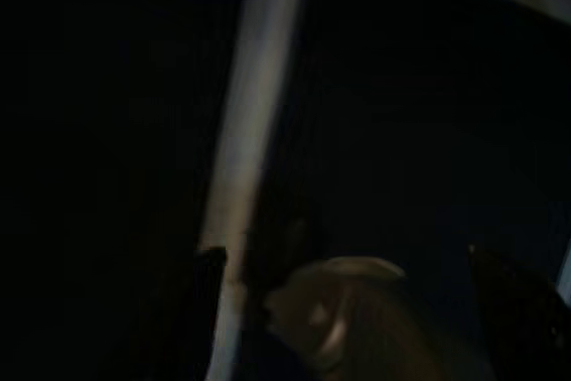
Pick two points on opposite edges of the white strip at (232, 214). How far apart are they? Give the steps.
Real span ≈ 6.7 cm
Endpoints: (206, 210), (251, 218)
Span in the image = √((251 - 206)² + (218 - 210)²) = 46 px
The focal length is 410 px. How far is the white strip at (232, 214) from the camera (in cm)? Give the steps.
Depth = focal length · real span / span in the image = 410 · 6.7 / 46 = 59.7 cm
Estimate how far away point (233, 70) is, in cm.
59.5
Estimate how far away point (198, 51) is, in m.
0.582
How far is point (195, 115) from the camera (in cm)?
58.8
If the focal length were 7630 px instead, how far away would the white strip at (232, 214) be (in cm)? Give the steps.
Depth = focal length · real span / span in the image = 7630 · 6.7 / 46 = 1111.3 cm
